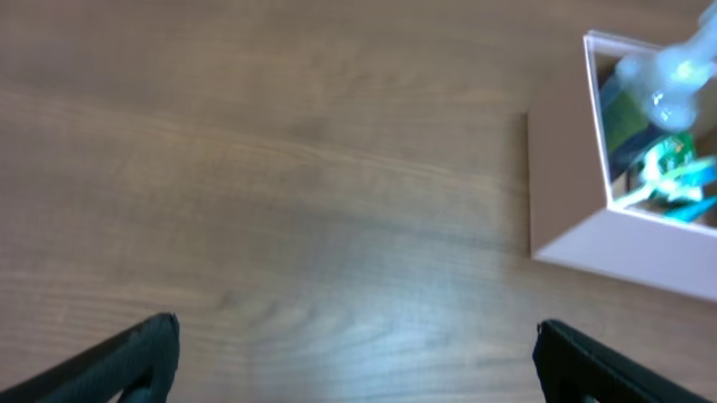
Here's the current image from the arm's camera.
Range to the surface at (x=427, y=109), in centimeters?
roughly 40.4cm
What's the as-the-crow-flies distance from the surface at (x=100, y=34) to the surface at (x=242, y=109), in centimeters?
roughly 20.5cm
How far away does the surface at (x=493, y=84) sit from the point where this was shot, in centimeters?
roughly 43.3cm
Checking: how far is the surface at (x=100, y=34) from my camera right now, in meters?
roughly 0.415m
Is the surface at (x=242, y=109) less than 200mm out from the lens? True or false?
false
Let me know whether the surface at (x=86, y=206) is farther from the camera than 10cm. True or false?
true
